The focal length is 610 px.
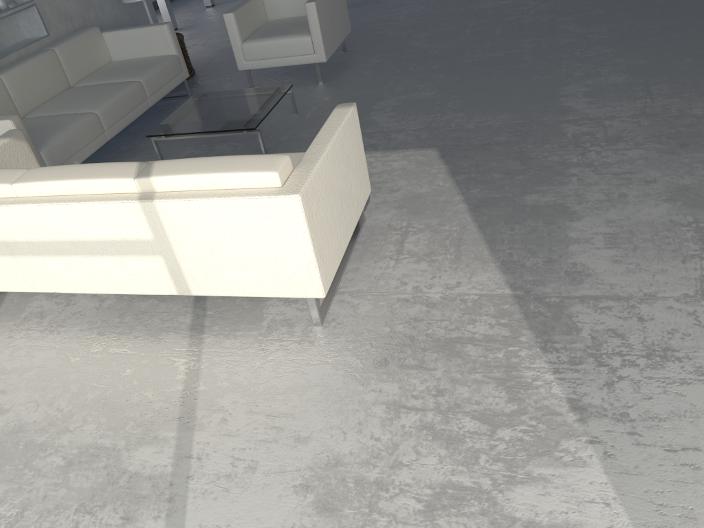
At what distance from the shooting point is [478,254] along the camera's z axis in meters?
2.56

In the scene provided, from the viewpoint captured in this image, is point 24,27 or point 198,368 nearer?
point 198,368

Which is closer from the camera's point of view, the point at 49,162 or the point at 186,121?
the point at 49,162

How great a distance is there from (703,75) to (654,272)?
202 cm

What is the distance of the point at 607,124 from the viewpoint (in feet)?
10.9

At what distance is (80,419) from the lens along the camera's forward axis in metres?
2.18

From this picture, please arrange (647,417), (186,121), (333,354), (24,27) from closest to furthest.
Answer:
(647,417) < (333,354) < (186,121) < (24,27)

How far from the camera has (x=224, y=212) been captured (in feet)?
6.94

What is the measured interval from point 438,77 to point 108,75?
2450 millimetres

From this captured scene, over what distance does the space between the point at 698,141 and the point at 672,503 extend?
2094mm

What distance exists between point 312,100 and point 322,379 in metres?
2.84

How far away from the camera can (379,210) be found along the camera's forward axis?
301 centimetres

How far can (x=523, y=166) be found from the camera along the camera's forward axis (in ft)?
10.2

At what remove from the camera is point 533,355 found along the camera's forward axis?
2.05 m

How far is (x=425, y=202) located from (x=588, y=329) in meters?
1.13

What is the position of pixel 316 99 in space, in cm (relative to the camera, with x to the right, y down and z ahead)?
(-26, -121, 447)

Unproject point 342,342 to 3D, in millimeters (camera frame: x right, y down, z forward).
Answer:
(-37, 293, 2266)

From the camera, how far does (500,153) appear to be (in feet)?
10.7

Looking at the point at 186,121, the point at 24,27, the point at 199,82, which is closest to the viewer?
the point at 186,121

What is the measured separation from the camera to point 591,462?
1.69m

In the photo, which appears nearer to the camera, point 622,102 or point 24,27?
point 622,102

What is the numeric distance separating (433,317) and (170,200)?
3.44 ft

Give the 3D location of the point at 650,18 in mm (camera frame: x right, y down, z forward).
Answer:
(2270, -1862, 4632)
